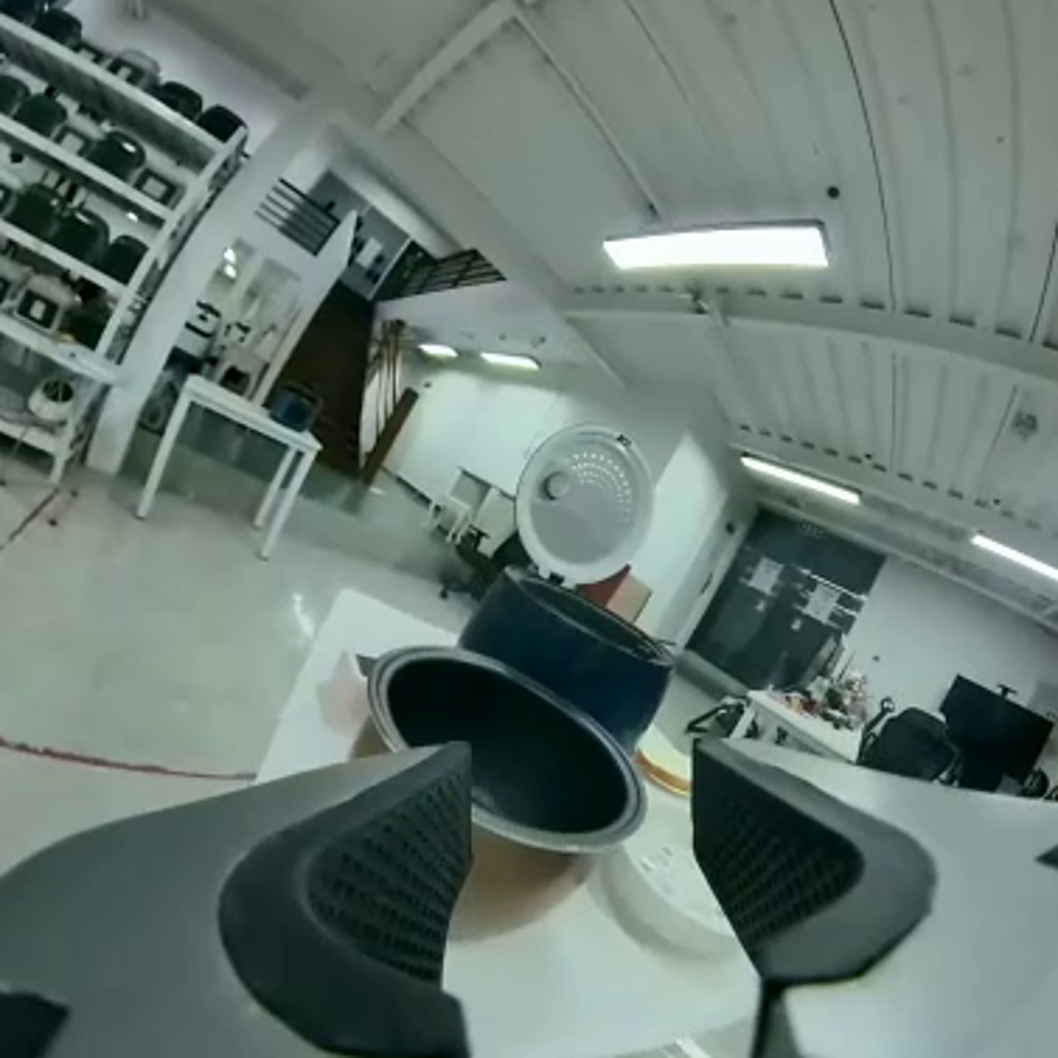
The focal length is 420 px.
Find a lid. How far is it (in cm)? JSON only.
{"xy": [587, 481], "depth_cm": 69.9}
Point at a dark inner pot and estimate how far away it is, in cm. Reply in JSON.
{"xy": [543, 770], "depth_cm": 38.4}
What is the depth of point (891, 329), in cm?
179.8
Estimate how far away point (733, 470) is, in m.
4.655
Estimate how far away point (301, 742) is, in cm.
32.8
